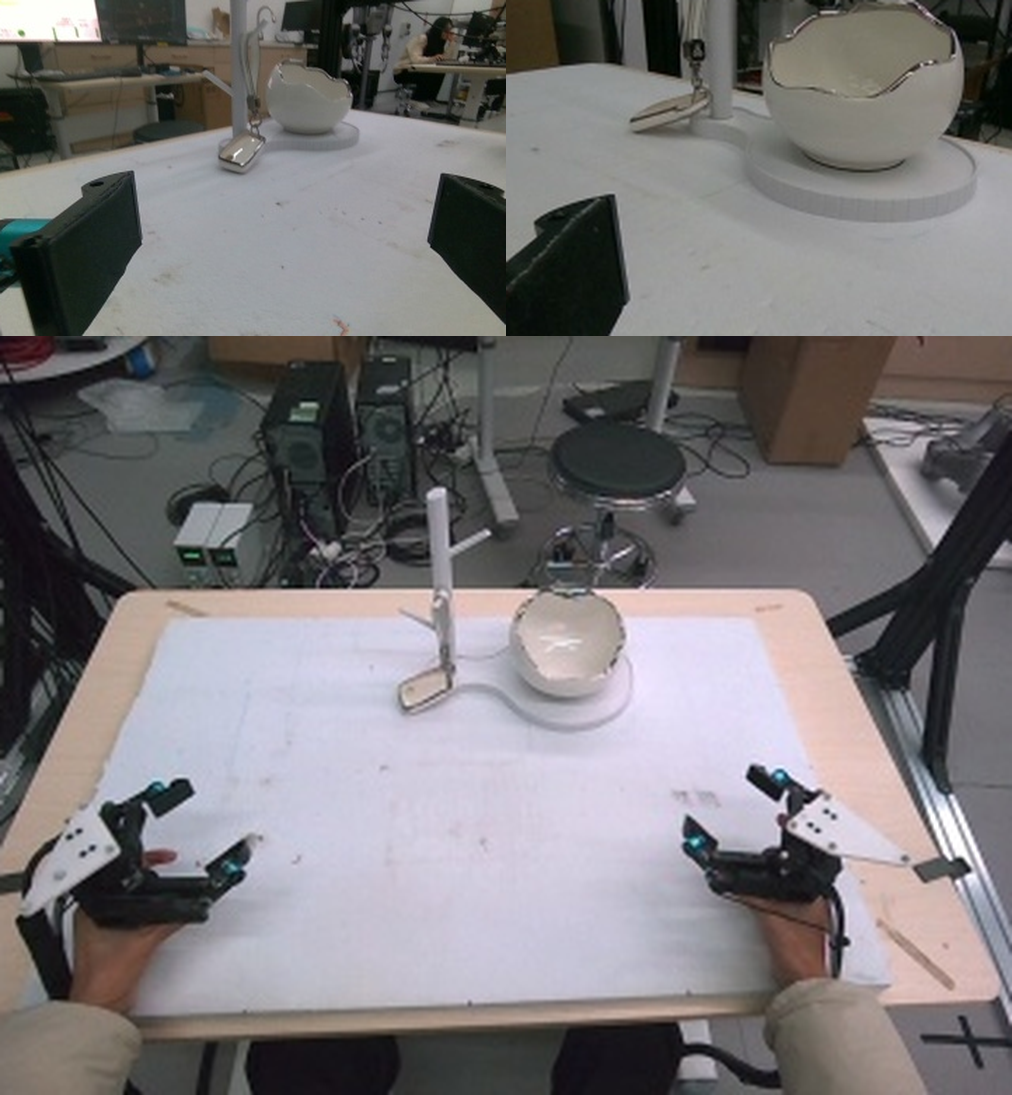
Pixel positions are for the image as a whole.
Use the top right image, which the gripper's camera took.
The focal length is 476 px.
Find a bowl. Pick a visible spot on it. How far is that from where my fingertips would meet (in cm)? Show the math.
Where the fingertips would meet: at (835, 220), depth ≈ 11.2 cm
Bowl: at (862, 96), depth ≈ 26.9 cm
Forward = object depth - fingertip depth = 26.9 - 11.2 = 15.7 cm
Right of the fingertips ≈ 2.8 cm
Down from the fingertips ≈ -6.1 cm
Total distance = sqrt(forward^2 + right^2 + down^2) = sqrt(15.7^2 + 2.8^2 + (-6.1)^2) = 17.1 cm
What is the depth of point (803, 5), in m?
3.063
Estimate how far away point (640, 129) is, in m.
0.416
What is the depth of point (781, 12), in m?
3.108
